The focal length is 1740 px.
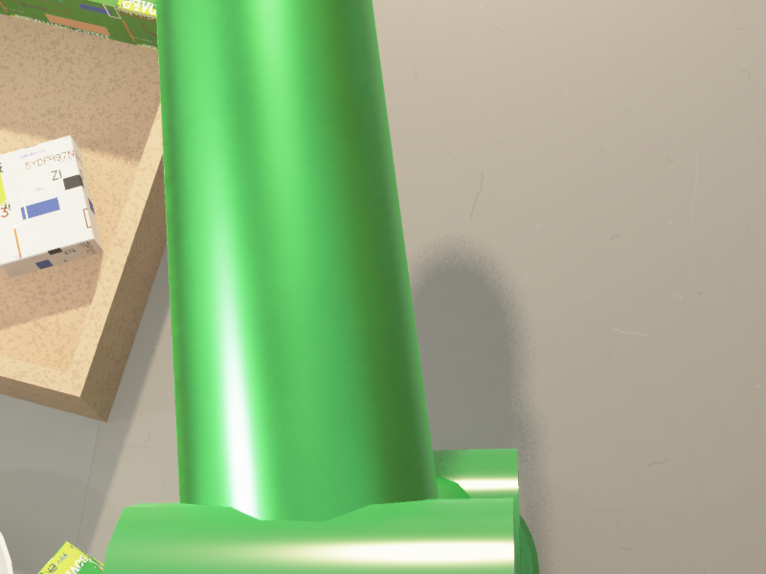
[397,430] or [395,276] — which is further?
[395,276]

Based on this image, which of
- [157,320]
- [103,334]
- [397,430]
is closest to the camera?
[397,430]

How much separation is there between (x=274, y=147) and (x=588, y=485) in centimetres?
66.5

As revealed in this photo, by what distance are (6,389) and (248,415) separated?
0.726 m

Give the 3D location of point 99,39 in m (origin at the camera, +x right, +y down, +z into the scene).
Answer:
(-0.209, -0.182, 1.283)

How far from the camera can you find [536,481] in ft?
3.813

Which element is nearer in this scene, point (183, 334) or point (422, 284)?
point (183, 334)

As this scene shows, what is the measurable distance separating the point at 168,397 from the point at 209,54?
658 mm

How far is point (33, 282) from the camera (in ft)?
4.037

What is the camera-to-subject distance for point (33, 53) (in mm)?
1284

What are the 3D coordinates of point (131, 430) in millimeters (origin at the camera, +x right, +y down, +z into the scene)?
(-172, 98, 1196)

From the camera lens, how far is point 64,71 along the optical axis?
1277 millimetres

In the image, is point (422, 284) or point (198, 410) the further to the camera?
point (422, 284)

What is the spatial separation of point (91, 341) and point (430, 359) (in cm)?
23.0

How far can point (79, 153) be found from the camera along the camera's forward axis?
1251mm

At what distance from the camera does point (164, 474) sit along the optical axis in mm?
1185

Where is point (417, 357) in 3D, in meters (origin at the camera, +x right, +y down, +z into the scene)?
(0.011, 0.022, 0.536)

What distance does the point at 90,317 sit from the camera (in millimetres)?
1143

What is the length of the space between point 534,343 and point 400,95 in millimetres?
209

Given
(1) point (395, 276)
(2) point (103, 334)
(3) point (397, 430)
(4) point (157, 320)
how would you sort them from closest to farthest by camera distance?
(3) point (397, 430) < (1) point (395, 276) < (2) point (103, 334) < (4) point (157, 320)

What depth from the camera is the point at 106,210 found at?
1.242m

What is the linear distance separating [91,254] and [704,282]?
1.405ft

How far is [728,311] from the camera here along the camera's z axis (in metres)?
1.186
